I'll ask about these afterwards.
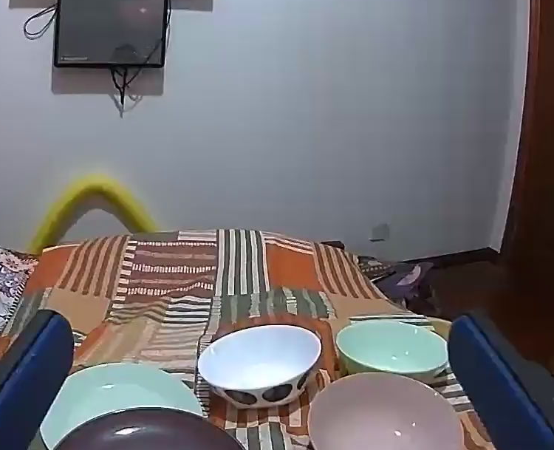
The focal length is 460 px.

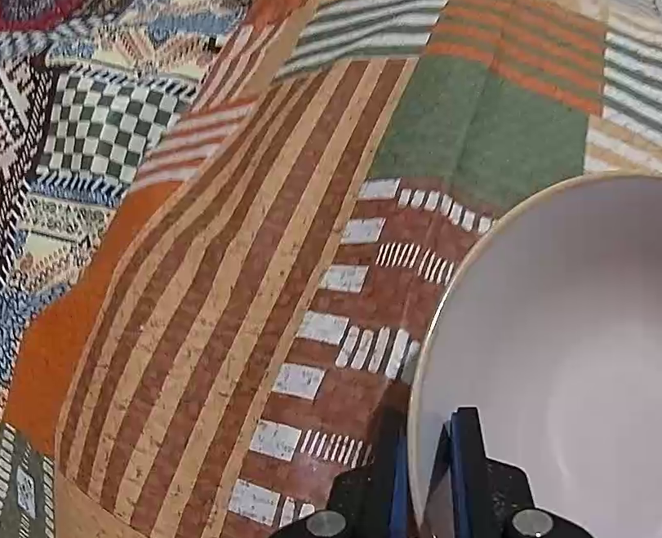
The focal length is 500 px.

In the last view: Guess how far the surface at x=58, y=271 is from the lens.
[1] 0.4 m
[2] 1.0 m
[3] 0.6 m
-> 1
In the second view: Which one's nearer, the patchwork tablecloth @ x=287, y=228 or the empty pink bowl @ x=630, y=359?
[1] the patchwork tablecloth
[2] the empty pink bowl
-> 2
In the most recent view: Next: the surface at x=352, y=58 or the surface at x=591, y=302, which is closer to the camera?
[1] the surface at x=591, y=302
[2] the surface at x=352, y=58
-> 1
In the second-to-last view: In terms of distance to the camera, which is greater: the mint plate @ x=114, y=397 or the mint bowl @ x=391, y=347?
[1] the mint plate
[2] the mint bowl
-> 2
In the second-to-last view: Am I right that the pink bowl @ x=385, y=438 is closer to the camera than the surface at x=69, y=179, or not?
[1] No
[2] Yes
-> 2
